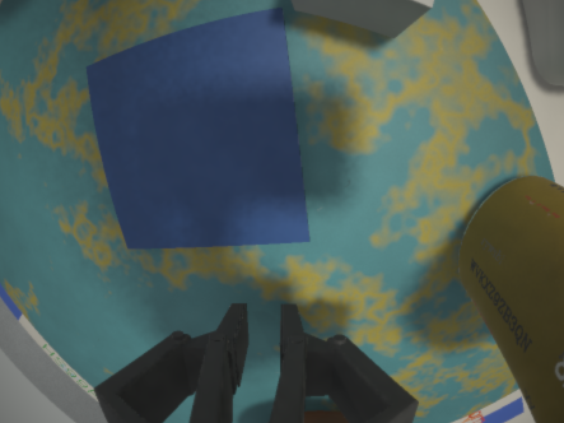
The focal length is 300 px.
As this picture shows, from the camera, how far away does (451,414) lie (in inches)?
6.32

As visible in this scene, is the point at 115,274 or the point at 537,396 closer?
the point at 537,396

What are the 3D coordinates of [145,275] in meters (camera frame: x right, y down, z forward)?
(-0.072, 0.034, 0.142)

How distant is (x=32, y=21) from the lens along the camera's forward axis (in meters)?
0.098

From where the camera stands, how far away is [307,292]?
0.131 m

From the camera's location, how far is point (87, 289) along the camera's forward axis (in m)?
0.157

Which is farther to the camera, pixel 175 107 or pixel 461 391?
pixel 461 391

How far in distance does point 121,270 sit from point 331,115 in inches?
5.20

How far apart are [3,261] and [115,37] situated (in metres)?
0.214

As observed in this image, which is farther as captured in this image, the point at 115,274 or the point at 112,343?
the point at 112,343

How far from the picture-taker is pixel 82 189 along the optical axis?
0.129 meters

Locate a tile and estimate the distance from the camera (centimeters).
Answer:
(203, 136), 10.9 centimeters

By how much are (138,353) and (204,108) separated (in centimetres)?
16.7

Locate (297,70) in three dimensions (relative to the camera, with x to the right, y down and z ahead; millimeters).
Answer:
(5, -50, 98)

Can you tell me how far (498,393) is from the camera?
14.8 centimetres

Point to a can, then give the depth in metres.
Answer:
(551, 307), 0.050 metres

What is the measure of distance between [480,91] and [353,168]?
6.0 centimetres

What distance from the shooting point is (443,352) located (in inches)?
5.36

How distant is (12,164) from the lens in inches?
5.22
